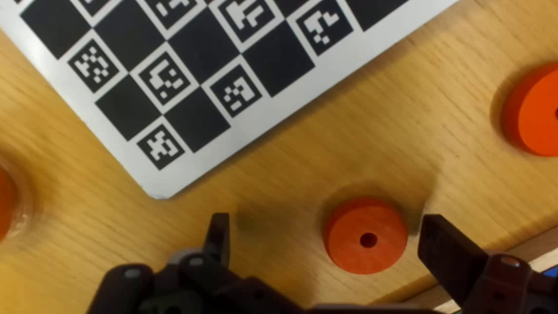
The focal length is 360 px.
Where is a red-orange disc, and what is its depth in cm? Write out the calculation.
Pixel: (367, 253)
Edge pixels: (323, 238), (407, 233)
Apparent span = √((407 - 323)² + (238 - 233)²) = 84 px
True span ≈ 3.8 cm
Depth = focal length · true span / apparent span = 360 · 3.8 / 84 = 16.3 cm
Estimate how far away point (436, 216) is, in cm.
15.0
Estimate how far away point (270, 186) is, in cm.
16.4
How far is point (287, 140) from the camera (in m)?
0.156
